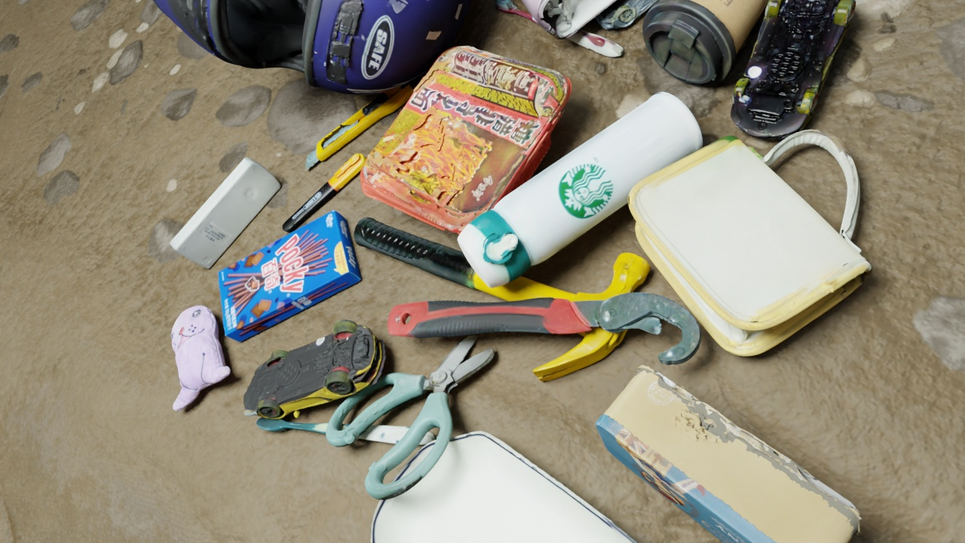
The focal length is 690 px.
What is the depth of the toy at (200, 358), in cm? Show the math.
Edge pixels: (192, 306), (195, 399)
Real size across the line of sight ~ 9.9 cm
Size in pixels = sqrt((195 - 192)**2 + (399 - 306)**2) = 93 px
Depth = focal length * real size / size in pixels = 690 * 9.9 / 93 = 73.5 cm
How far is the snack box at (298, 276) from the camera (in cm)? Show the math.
Edge pixels: (222, 310), (353, 242)
Real size across the line of sight ~ 15.8 cm
Size in pixels = sqrt((353 - 222)**2 + (310 - 242)**2) = 148 px
Depth = focal length * real size / size in pixels = 690 * 15.8 / 148 = 73.7 cm
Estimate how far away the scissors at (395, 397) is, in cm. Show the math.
Edge pixels: (335, 446), (476, 338)
Real size across the line of sight ~ 15.3 cm
Size in pixels = sqrt((476 - 335)**2 + (446 - 338)**2) = 178 px
Depth = focal length * real size / size in pixels = 690 * 15.3 / 178 = 59.3 cm
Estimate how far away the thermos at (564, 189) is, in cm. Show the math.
Edge pixels: (470, 265), (692, 113)
Real size across the line of sight ~ 23.1 cm
Size in pixels = sqrt((692 - 470)**2 + (265 - 113)**2) = 269 px
Depth = focal length * real size / size in pixels = 690 * 23.1 / 269 = 59.3 cm
